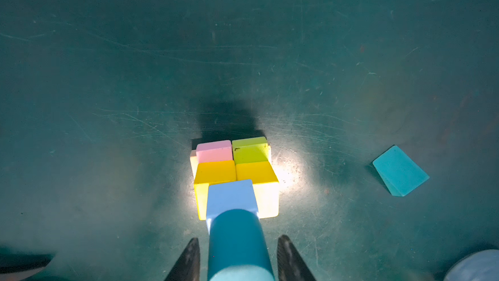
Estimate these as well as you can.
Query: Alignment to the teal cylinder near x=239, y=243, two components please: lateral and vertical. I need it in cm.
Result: 0.1 right, then 0.8 up
